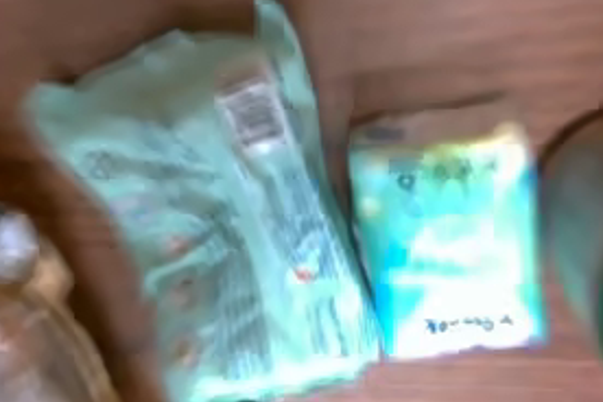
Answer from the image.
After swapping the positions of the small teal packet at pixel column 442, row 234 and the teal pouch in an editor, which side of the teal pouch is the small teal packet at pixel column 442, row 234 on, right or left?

left

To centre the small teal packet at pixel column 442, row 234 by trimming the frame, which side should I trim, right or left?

left

